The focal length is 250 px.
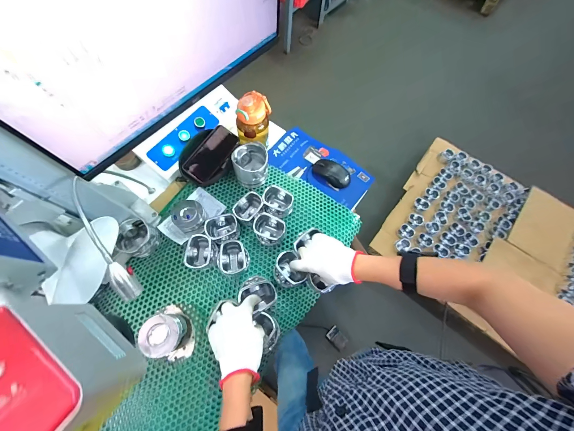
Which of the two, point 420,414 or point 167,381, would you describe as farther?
point 167,381

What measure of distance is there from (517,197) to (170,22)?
1.63 m

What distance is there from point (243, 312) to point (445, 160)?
1.37 meters

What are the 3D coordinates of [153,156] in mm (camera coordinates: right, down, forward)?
(-355, -158, 656)

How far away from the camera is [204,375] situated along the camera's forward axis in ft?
1.66

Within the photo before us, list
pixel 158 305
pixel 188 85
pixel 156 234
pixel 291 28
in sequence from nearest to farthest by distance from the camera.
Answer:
1. pixel 188 85
2. pixel 158 305
3. pixel 156 234
4. pixel 291 28

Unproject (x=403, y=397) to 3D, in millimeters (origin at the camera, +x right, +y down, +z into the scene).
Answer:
(105, 165, 222)

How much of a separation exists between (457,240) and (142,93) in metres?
1.39

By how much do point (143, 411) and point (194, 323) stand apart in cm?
17.6

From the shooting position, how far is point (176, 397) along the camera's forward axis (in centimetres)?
49.1

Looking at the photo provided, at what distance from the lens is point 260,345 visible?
43.3cm

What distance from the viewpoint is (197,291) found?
56.6 centimetres

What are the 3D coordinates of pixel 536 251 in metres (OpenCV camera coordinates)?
(1.157, 0.168, 1.140)

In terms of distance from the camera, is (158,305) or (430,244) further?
(430,244)

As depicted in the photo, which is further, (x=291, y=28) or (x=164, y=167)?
(x=291, y=28)

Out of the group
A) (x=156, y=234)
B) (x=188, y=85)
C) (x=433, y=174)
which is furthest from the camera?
(x=433, y=174)

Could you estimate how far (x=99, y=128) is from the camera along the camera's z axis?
15.22 inches

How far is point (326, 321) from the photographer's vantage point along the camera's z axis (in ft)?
4.26

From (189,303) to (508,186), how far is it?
1.59 meters

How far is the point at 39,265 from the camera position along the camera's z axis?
0.32 meters

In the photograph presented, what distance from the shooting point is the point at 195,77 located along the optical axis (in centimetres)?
46.5

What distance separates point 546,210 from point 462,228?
0.41 meters

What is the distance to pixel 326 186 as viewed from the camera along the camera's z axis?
2.277 ft
